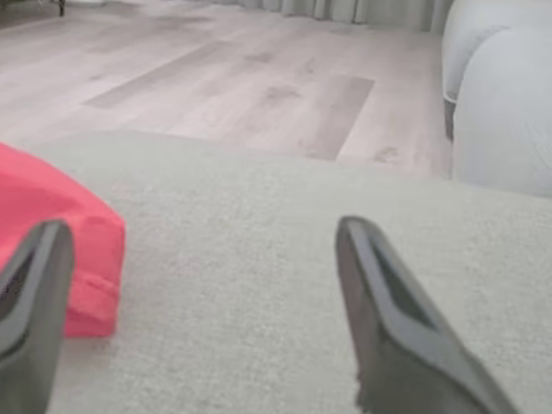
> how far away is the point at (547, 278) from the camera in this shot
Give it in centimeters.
Close to 38.0 cm.
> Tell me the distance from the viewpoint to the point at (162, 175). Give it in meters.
0.468 m, roughly.
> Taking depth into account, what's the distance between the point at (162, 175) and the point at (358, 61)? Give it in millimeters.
2402 mm
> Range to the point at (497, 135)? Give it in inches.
37.3 in or so.
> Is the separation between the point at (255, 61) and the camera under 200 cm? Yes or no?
No.
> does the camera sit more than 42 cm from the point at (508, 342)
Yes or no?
No.
